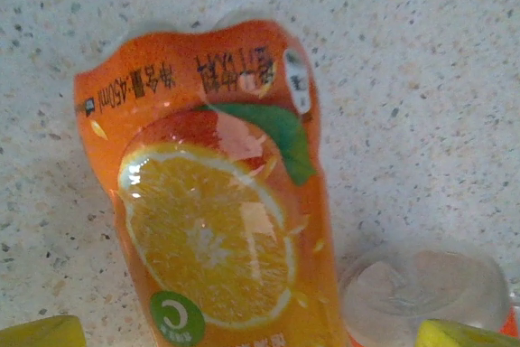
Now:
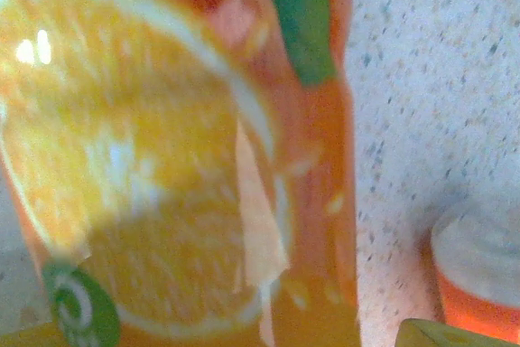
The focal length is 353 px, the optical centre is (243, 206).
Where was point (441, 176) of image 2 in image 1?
[354, 228]
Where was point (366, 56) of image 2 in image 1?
hidden
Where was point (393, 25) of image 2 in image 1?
hidden
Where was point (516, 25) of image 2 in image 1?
[415, 91]
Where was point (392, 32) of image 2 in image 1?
hidden
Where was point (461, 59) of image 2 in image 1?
[364, 127]
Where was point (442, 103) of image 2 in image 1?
[349, 167]
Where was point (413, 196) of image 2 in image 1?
hidden
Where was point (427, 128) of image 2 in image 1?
[336, 190]
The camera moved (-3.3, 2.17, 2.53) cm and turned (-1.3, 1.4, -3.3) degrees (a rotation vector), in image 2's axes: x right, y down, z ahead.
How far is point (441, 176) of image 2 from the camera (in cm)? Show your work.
Match in image 1: (354, 228)
Lens distortion: small
Corrected for the turn = (354, 228) rotated by (1.3, -1.4, 3.3) degrees = (343, 226)
Disparity in x = 343 − 441 = -98 px
Pixels from centre = 343 − 243 = 100 px
Depth = (focal length × move right − pixels from centre × move ahead) ÷ disparity = (353 × (-3.3) − 100 × 2.53) ÷ (-98) = (-1164.9 − 253) ÷ (-98) = -1417.9 ÷ (-98) = 14.5 cm
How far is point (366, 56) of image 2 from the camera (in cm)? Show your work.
Match in image 1: hidden, so can't triangulate
Depth by eye ≈ 12.0 cm
